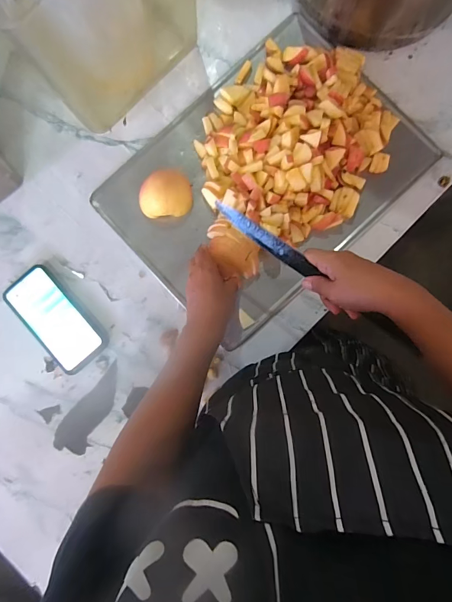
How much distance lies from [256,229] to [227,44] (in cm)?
34.7

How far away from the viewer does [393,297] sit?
1.269ft

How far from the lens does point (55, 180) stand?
23.20 inches

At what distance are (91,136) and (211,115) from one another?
198mm

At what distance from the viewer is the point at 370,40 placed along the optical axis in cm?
55.7

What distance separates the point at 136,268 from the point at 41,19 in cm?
34.0

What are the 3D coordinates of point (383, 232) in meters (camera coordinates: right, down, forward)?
(0.243, -0.105, 0.559)

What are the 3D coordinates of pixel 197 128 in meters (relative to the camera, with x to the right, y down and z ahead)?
(-0.046, -0.278, 0.582)

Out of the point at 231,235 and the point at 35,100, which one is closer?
the point at 231,235

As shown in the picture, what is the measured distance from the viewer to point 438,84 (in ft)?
1.886

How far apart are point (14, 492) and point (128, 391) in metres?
0.231

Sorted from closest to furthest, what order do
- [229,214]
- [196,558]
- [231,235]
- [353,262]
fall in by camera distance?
[196,558]
[353,262]
[229,214]
[231,235]

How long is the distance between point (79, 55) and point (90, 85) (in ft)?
0.132

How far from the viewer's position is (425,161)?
0.558m

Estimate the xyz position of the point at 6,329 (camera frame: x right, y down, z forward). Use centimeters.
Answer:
(-34.7, 4.5, 57.5)

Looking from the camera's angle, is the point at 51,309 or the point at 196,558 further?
the point at 51,309

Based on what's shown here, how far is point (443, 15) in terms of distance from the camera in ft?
1.762

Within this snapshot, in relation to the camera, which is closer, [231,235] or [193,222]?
[231,235]

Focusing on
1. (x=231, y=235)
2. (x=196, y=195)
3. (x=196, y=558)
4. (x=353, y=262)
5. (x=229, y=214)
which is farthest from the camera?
(x=196, y=195)

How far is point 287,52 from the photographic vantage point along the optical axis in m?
0.571

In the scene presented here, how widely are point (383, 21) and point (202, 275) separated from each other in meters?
0.460

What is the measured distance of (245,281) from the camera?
554 millimetres

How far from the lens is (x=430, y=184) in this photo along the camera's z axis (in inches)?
22.11
